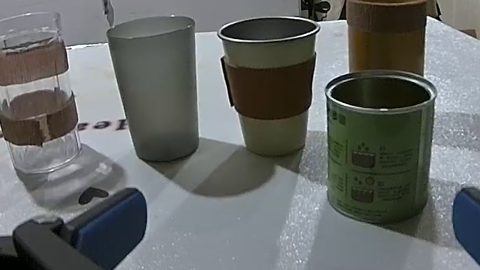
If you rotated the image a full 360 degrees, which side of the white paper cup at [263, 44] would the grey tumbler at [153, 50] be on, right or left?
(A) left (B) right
A
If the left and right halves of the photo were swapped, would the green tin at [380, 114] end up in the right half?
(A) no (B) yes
A
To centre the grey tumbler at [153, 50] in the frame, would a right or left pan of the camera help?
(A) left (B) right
A
